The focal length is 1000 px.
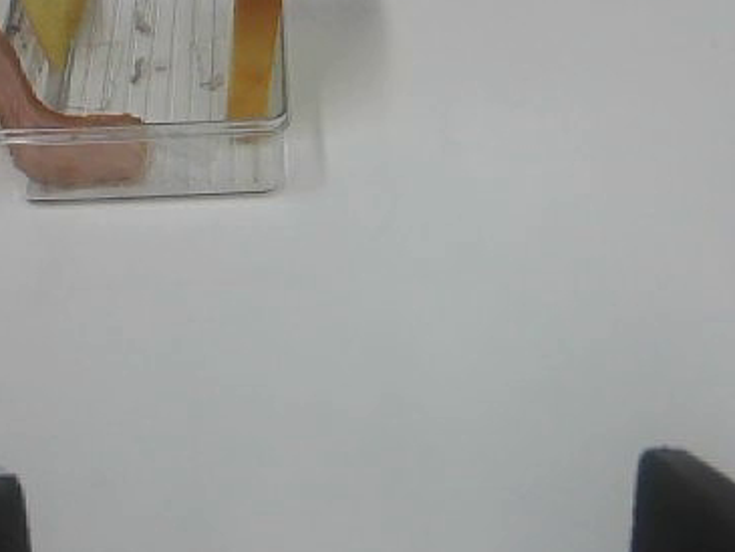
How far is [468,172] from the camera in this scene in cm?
47.7

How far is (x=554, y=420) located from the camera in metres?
0.394

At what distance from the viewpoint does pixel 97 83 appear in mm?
507

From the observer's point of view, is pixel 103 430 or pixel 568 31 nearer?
pixel 103 430

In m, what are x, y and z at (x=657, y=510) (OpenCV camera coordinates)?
(0.032, 0.026, 0.114)

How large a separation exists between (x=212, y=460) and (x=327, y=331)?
73mm

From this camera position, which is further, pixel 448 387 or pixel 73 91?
pixel 73 91

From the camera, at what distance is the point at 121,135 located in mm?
427

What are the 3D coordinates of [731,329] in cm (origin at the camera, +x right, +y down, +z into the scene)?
(14.9, 2.2, 42.5)

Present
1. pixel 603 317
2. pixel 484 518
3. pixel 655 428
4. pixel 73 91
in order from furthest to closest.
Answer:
1. pixel 73 91
2. pixel 603 317
3. pixel 655 428
4. pixel 484 518

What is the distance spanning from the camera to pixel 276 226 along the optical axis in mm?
452

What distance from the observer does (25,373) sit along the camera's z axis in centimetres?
39.8

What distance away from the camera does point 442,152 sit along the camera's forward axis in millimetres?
484

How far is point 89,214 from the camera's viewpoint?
452mm

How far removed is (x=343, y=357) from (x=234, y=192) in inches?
4.01

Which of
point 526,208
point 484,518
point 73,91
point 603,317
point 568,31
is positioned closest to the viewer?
point 484,518

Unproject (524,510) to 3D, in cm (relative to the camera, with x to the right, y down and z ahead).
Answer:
(5.7, 8.5, 37.0)

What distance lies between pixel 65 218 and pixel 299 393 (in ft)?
0.465

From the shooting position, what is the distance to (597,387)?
40.4cm

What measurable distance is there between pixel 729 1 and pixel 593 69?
0.100 meters

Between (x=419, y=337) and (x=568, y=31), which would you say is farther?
(x=568, y=31)

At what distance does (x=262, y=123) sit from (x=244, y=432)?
0.431ft

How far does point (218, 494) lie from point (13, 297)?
131 millimetres
